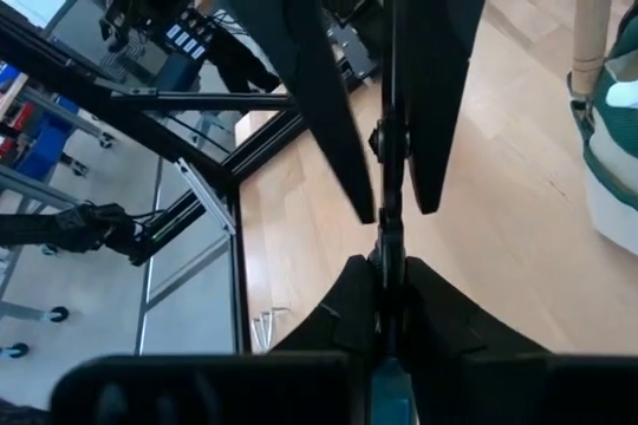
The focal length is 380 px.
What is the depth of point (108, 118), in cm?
54.7
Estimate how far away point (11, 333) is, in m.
3.517
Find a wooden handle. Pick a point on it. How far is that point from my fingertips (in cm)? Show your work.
Where the fingertips would meet: at (390, 275), depth: about 10.9 cm
Wooden handle: at (586, 43), depth: about 21.7 cm
Ahead = object depth - fingertip depth = 21.7 - 10.9 = 10.8 cm
Right of the fingertips: about 12.3 cm
Down from the fingertips: about -11.4 cm
Total distance = sqrt(ahead^2 + right^2 + down^2) = sqrt(10.8^2 + 12.3^2 + (-11.4)^2) = 19.9 cm
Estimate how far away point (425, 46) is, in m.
0.076
